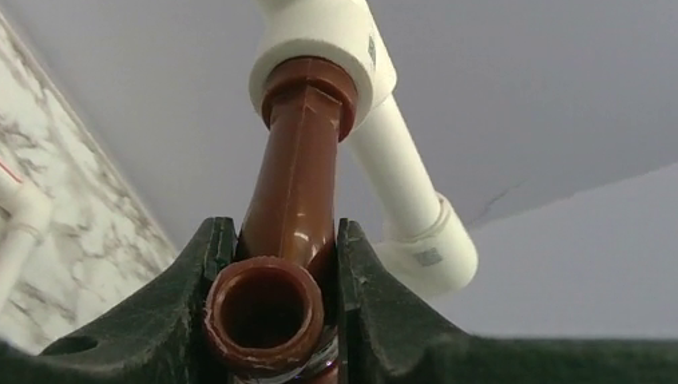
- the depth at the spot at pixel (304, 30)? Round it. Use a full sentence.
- The spot at pixel (304, 30) appears at a camera distance of 16 centimeters.
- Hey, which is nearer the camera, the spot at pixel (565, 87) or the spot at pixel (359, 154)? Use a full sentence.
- Checking the spot at pixel (565, 87) against the spot at pixel (359, 154), the one with less depth is the spot at pixel (359, 154).
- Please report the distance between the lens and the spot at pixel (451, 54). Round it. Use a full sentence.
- In this image, the depth of the spot at pixel (451, 54) is roughly 60 centimeters.
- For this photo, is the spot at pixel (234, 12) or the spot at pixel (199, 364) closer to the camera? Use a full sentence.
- From the camera's viewpoint, the closer of the spot at pixel (234, 12) and the spot at pixel (199, 364) is the spot at pixel (199, 364).
